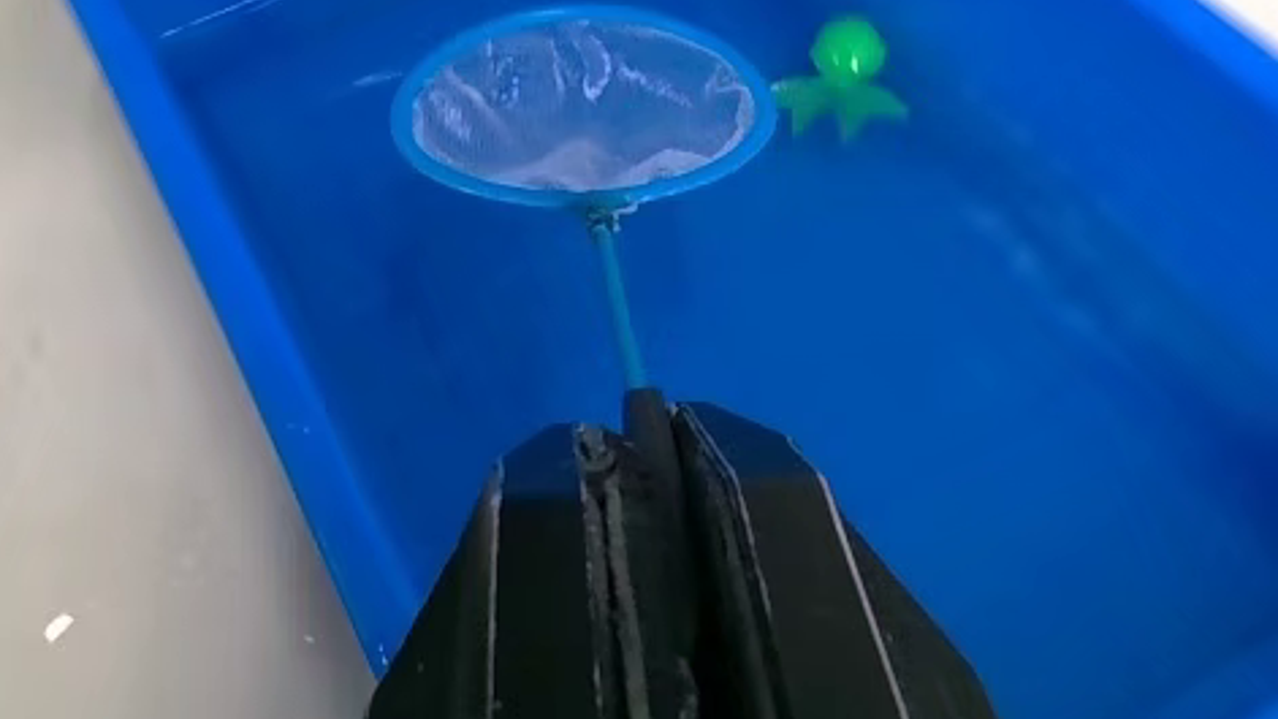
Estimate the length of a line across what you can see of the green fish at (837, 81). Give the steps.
Physical size ~ 2.6 cm
Endpoints: (779, 103), (883, 64)
Apparent size = sqrt((883 - 779)**2 + (103 - 64)**2) = 111 px
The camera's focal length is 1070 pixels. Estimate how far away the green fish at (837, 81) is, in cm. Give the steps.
Depth = focal length * physical size / apparent size = 1070 * 2.6 / 111 = 25.1 cm
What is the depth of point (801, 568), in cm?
6.7
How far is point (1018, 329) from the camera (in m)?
0.223
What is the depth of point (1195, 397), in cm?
20.7
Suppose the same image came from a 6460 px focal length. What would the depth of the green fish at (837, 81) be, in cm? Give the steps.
Depth = focal length * physical size / apparent size = 6460 * 2.6 / 111 = 151.3 cm
